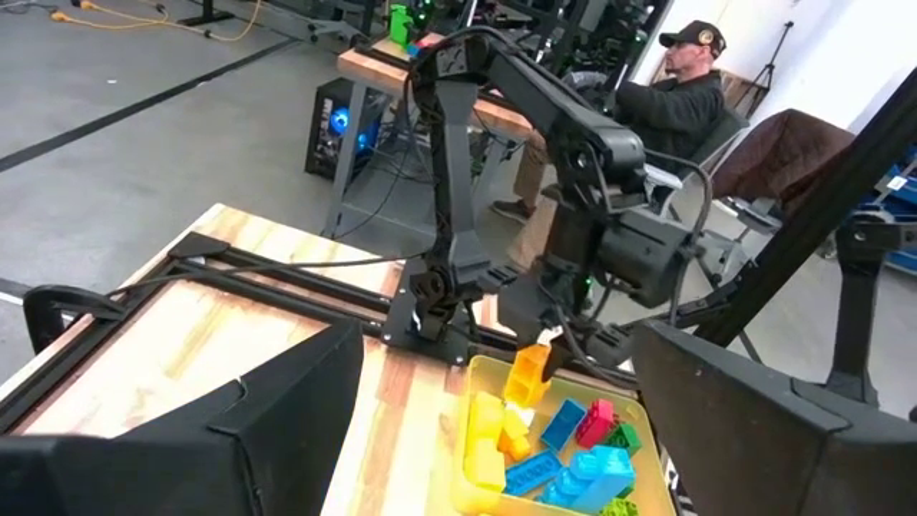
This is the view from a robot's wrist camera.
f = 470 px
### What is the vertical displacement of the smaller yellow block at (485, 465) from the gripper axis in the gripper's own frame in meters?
down: 0.315 m

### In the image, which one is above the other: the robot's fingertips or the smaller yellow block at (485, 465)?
the robot's fingertips

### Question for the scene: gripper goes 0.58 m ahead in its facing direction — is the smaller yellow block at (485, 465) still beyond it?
no

